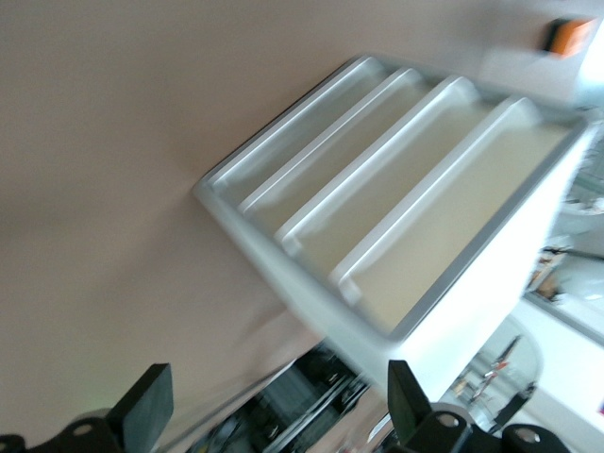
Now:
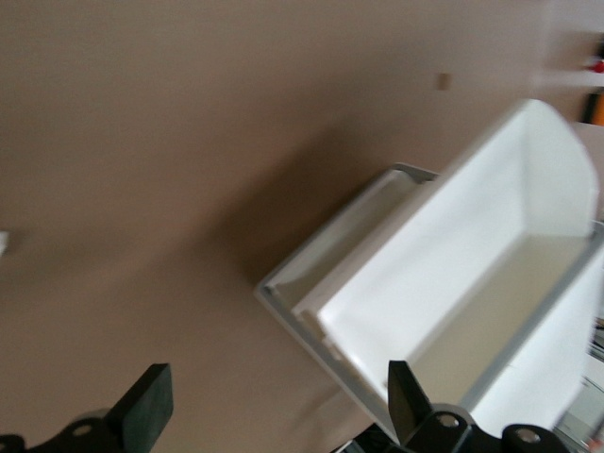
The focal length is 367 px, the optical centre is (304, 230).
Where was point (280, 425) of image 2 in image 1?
[223, 343]
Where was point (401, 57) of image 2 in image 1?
out of view
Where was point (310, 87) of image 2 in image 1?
out of view
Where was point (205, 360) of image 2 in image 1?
[135, 265]
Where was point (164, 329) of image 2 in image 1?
[81, 223]
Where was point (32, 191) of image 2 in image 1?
out of view
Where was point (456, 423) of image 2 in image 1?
on the gripper
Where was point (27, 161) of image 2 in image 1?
out of view
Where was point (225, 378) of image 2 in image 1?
[160, 289]
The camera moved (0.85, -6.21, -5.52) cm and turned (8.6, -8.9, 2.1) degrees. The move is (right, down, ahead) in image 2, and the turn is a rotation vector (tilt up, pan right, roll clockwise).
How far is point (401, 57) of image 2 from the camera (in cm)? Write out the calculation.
In image 1: out of view, so can't triangulate
Estimated depth ≈ 48.5 cm
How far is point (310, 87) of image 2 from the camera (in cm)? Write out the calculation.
In image 1: out of view, so can't triangulate
Estimated depth ≈ 42.2 cm
